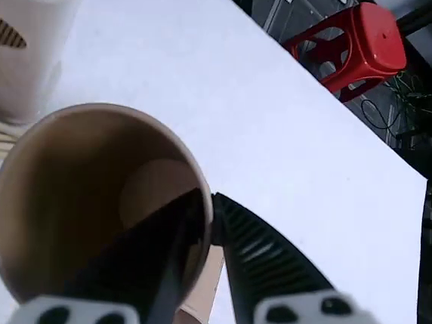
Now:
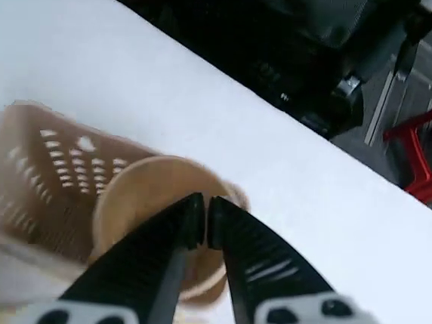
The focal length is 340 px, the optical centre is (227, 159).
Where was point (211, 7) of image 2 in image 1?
out of view
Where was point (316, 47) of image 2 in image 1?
out of view
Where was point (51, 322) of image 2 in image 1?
on the gripper
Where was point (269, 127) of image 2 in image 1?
out of view
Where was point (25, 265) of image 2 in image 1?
out of view
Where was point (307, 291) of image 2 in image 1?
on the gripper
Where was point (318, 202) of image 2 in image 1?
[205, 42]
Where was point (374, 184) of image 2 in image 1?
[259, 37]
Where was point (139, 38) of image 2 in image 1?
out of view
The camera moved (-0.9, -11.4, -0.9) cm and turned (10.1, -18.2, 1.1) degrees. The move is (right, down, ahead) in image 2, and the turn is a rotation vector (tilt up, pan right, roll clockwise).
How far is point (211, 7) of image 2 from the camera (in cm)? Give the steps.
Match in image 1: out of view, so can't triangulate
Depth ≈ 67.0 cm
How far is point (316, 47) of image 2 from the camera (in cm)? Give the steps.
Match in image 1: out of view, so can't triangulate
Depth ≈ 61.2 cm
